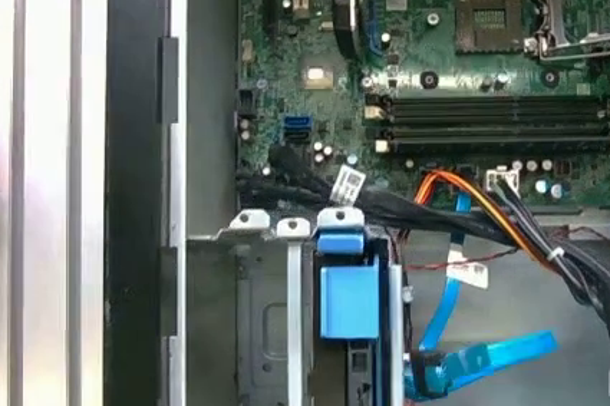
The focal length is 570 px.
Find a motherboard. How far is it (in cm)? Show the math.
Pixel: (494, 0)
Endpoints: (240, 40), (592, 40)
Apparent span = 592 − 240 = 352 px
Physical span ≈ 21.5 cm
Depth = focal length × physical span ÷ apparent span = 570 × 21.5 ÷ 352 = 34.8 cm
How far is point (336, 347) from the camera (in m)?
0.21
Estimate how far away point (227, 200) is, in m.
0.33
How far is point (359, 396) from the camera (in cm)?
21.4
